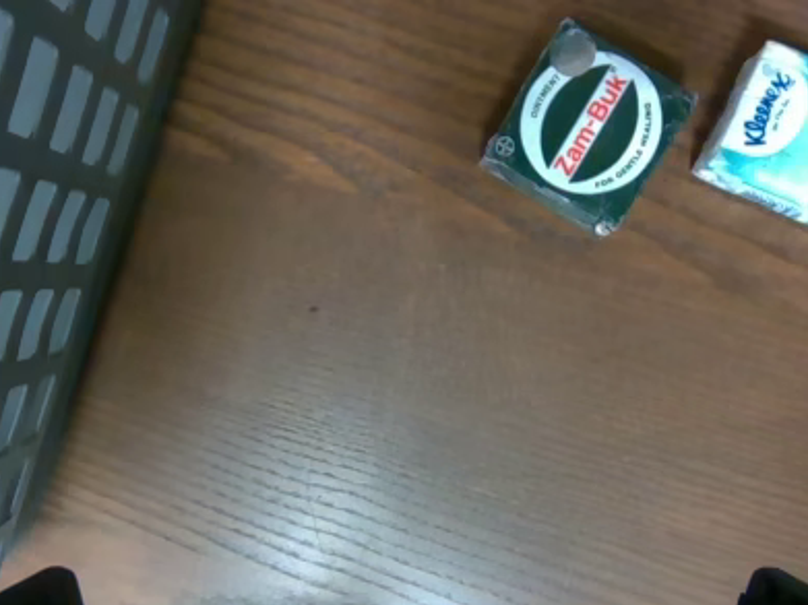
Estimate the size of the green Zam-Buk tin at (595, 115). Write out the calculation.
Physical size ≈ 6.3 cm
Edges: (543, 201), (631, 59)
Size in pixels = √((631 - 543)² + (201 - 59)²) = 167 px
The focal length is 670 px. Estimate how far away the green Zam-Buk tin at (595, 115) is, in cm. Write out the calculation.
Depth = focal length · physical size / size in pixels = 670 · 6.3 / 167 = 25.3 cm
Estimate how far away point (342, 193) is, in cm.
29.8
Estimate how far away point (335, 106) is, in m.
0.295
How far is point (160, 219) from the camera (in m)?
0.304
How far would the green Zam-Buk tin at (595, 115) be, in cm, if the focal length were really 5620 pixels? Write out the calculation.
Depth = focal length · physical size / size in pixels = 5620 · 6.3 / 167 = 212.0 cm
